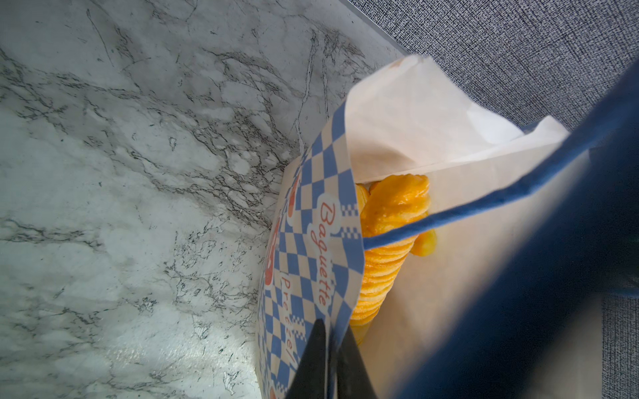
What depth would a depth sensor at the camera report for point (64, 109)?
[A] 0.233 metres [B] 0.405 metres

[A]

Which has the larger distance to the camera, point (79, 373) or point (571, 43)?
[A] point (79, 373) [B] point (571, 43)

[B]

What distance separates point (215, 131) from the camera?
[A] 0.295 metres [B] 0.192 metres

[A]

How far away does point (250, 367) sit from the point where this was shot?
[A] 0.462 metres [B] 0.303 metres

[B]

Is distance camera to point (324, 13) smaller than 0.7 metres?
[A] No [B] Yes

[B]

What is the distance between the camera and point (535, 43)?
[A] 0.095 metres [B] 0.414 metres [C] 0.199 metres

[B]

